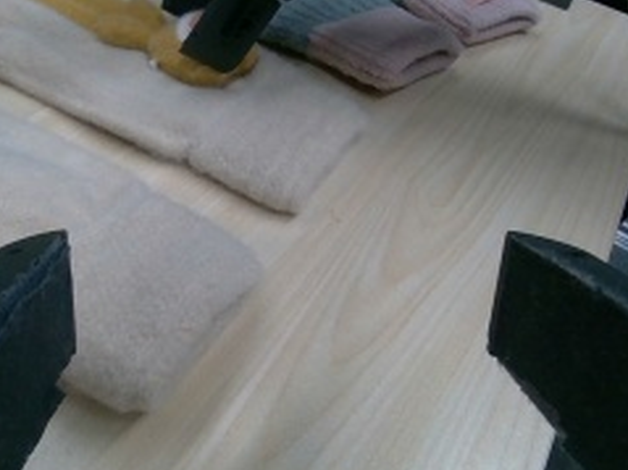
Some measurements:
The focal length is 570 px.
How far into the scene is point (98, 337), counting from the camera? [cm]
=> 14.0 cm
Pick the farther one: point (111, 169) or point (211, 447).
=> point (111, 169)
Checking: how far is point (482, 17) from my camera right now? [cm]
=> 35.3 cm
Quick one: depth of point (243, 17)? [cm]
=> 21.7 cm
